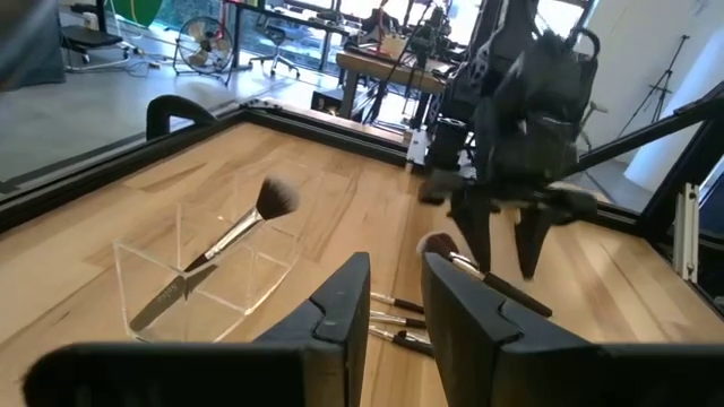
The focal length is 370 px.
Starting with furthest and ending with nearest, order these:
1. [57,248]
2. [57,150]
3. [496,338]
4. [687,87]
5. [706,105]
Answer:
[687,87]
[57,150]
[706,105]
[57,248]
[496,338]

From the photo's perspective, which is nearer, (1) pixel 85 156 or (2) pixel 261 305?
(2) pixel 261 305

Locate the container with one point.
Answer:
[215,277]

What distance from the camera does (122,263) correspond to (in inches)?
11.91

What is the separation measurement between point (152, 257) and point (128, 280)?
0.032m

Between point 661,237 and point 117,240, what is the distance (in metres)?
0.743

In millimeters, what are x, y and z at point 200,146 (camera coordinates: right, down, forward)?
(-238, -88, 531)

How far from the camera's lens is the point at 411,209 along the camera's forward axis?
1.668 ft

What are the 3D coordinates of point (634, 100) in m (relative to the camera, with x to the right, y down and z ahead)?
(2.664, -1.059, 3.582)

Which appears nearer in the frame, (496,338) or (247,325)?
(496,338)

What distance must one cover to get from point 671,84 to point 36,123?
520.2cm

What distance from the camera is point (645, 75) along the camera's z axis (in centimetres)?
349.6

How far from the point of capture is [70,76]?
3.088 metres

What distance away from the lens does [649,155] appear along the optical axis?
3295mm

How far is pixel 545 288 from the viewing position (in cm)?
41.2

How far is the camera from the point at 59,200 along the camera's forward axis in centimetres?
34.5

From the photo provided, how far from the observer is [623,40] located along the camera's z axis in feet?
11.252

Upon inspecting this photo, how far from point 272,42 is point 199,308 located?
13.962 ft
